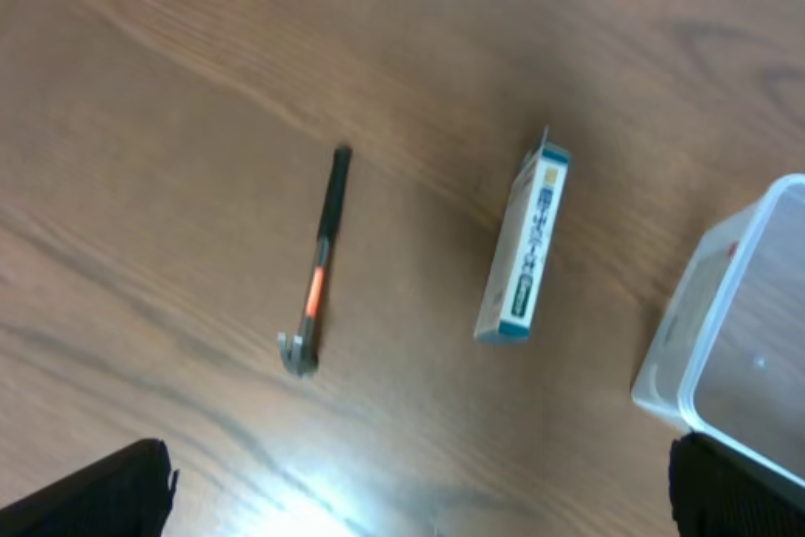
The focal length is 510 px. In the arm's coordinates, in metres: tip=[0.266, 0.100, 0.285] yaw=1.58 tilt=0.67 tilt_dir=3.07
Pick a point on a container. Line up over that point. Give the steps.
Container: pixel (779, 371)
Spot straight below the gripper: (395, 407)
Error right in the picture ~ 0.310 m
Error up in the picture ~ 0.029 m
Picture right, in the arm's axes = (cos(yaw), sin(yaw)) = (cos(1.58), sin(1.58)) = (-0.009, 1.000)
Picture up, in the arm's axes = (-sin(yaw), cos(yaw)) = (-1.000, -0.009)
Move = error right * picture right + error up * picture up = 0.310 * (-0.009, 1.000) + 0.029 * (-1.000, -0.009) = (-0.032, 0.310) m
Target = tip + move = (0.266, 0.100) + (-0.032, 0.310) = (0.234, 0.410) m
Distance to move = sqrt((-0.032)**2 + 0.310**2) = 0.312 m
Lined up already (within 0.02 m)? 0.312 >= 0.02, so no
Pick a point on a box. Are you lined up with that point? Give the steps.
Box: pixel (506, 304)
Spot straight below the gripper: (395, 407)
Error right in the picture ~ 0.069 m
Error up in the picture ~ 0.066 m
Picture right, in the arm's axes = (cos(yaw), sin(yaw)) = (cos(1.58), sin(1.58)) = (-0.009, 1.000)
Picture up, in the arm's axes = (-sin(yaw), cos(yaw)) = (-1.000, -0.009)
Move = error right * picture right + error up * picture up = 0.069 * (-0.009, 1.000) + 0.066 * (-1.000, -0.009) = (-0.067, 0.068) m
Target = tip + move = (0.266, 0.100) + (-0.067, 0.068) = (0.199, 0.168) m
Distance to move = sqrt((-0.067)**2 + 0.068**2) = 0.095 m
Lined up (within 0.02 m)? 0.095 >= 0.02, so no
